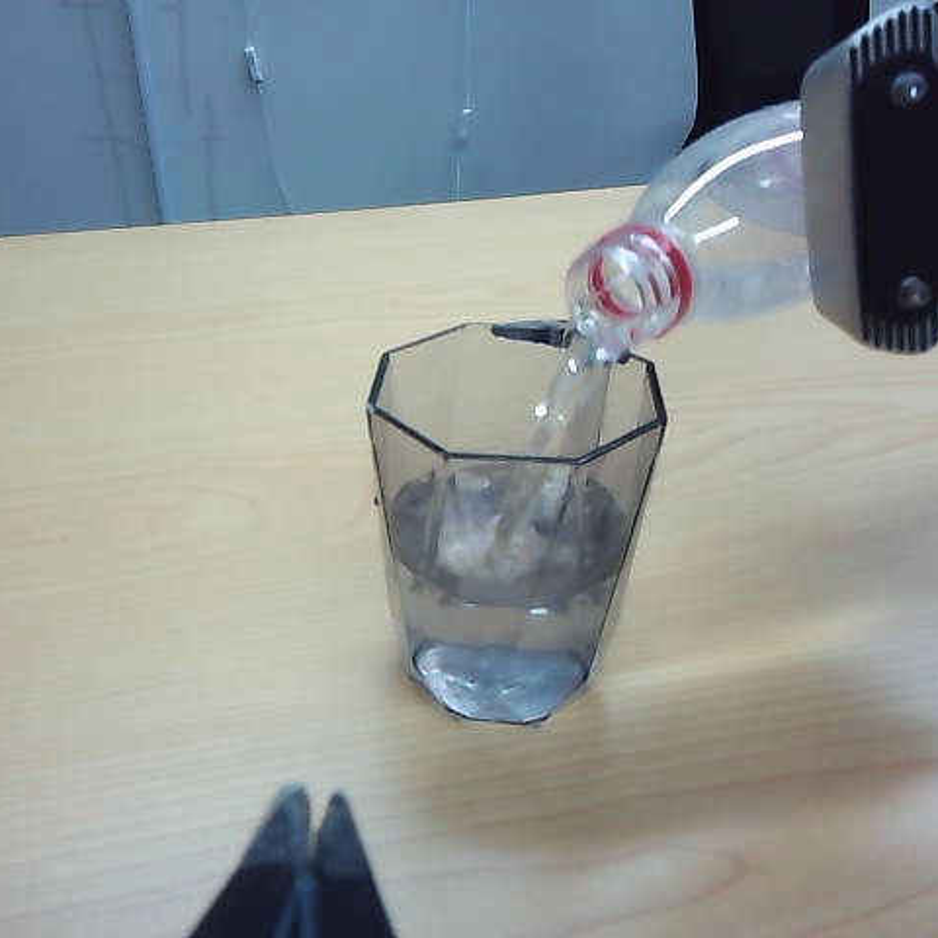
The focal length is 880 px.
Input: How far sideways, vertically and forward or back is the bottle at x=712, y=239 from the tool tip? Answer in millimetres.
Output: 93 mm right, 17 mm up, 181 mm forward
